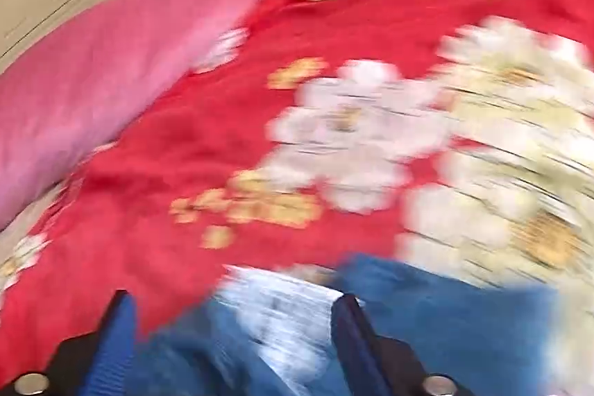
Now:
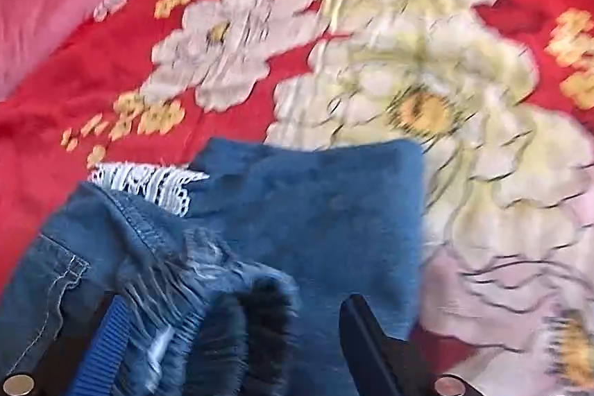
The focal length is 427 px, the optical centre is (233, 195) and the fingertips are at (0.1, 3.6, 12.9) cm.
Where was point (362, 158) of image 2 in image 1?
[506, 301]
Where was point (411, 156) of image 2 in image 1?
[544, 298]
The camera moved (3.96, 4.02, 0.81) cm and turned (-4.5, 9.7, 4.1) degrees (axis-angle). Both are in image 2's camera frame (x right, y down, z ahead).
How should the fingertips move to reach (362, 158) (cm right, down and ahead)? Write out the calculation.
In image 1: (506, 301)
Lens distortion: too large to triangulate
Depth by eye ≈ 17.0 cm
Right of the camera ≈ 5.3 cm
Down from the camera ≈ -1.5 cm
From the fingertips = (right, down, depth) - fingertips = (5.3, -1.5, 17.0) - (0.1, 3.6, 12.9) = (5.2, -5.1, 4.1) cm
Would closing now pinch that exact spot? no
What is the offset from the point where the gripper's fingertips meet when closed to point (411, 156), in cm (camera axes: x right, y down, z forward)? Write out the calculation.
In image 1: (544, 298)
Lens distortion: too large to triangulate
Depth by eye ≈ 16.5 cm
Right of the camera ≈ 7.4 cm
Down from the camera ≈ -1.6 cm
From the fingertips = (right, down, depth) - fingertips = (7.4, -1.6, 16.5) - (0.1, 3.6, 12.9) = (7.3, -5.2, 3.6) cm
Would closing now pinch that exact spot? no
